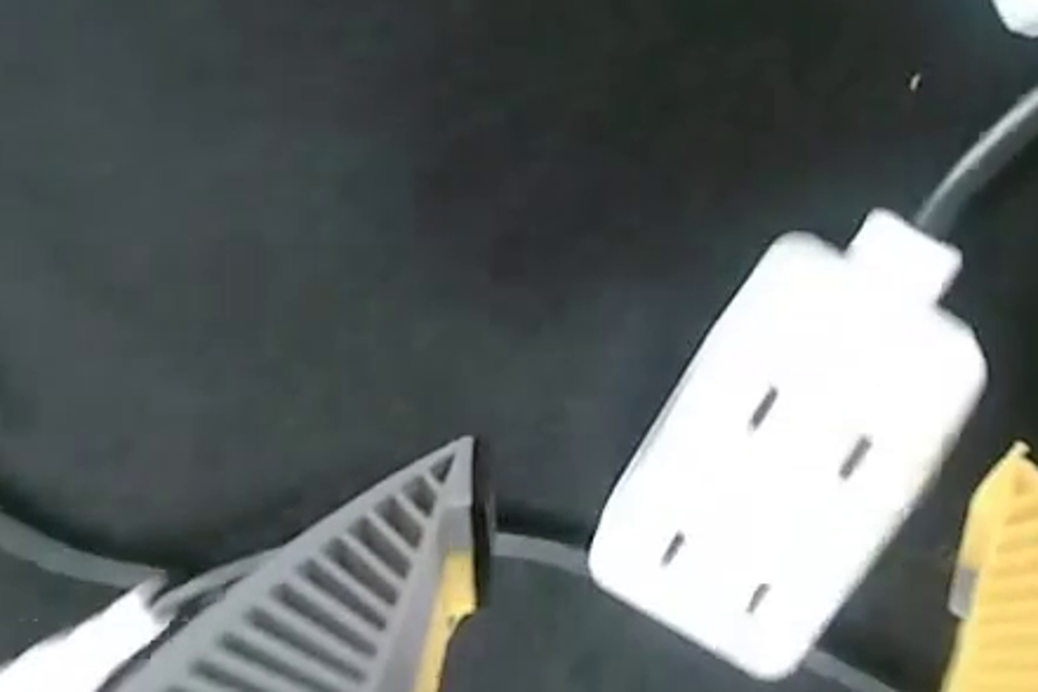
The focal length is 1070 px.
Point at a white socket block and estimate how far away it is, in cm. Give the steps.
Location: (792, 453)
Edge pixels: (681, 634), (925, 234)
Apparent size = √((925 - 681)² + (634 - 234)²) = 469 px
Real size ≈ 5.7 cm
Depth = focal length × real size / apparent size = 1070 × 5.7 / 469 = 13.0 cm
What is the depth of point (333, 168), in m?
0.152
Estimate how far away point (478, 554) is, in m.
0.118
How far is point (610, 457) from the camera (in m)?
0.153
